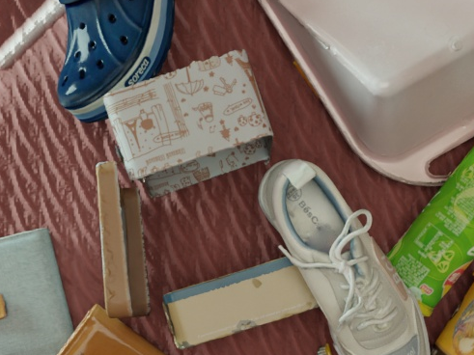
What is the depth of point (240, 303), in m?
0.824
